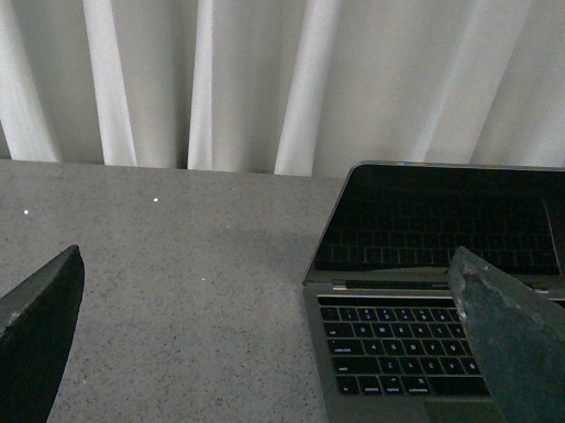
What lateral offset separates the laptop @ x=409, y=341 from the gripper's fingertips, in centimeters?
For the fingers to line up with the laptop @ x=409, y=341, the hand should shift 16.6 centimetres to the right.
In this picture, how far from the camera is the laptop @ x=409, y=341, in centimeters?
The estimated depth of the laptop @ x=409, y=341 from the camera is 40.5 centimetres.
wrist camera vertical offset from the gripper axis to the laptop @ x=409, y=341
Use centimeters.
In the eye-in-hand camera, the up/down gap between the gripper's aim and the laptop @ x=409, y=341 is 27.1 centimetres down.
